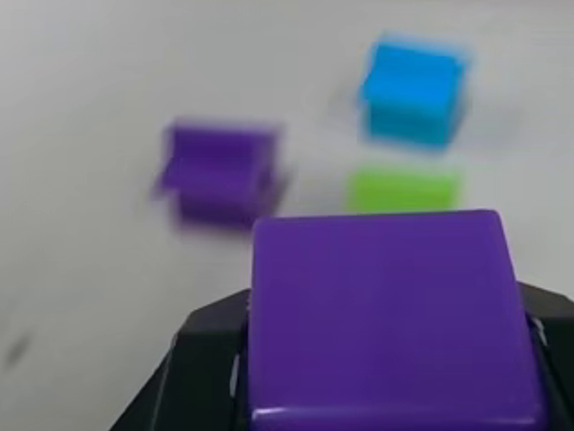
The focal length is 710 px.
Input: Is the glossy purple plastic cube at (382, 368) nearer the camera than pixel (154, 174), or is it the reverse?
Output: Pretty sure it's the glossy purple plastic cube at (382, 368).
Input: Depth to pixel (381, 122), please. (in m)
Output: It's about 0.252 m away.
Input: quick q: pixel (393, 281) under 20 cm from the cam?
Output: Yes
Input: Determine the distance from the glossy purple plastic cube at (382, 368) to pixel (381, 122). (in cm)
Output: Best guess: 19.0 cm.
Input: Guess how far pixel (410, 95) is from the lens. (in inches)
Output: Estimated at 9.7 in.
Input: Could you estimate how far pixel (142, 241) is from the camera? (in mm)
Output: About 225 mm.
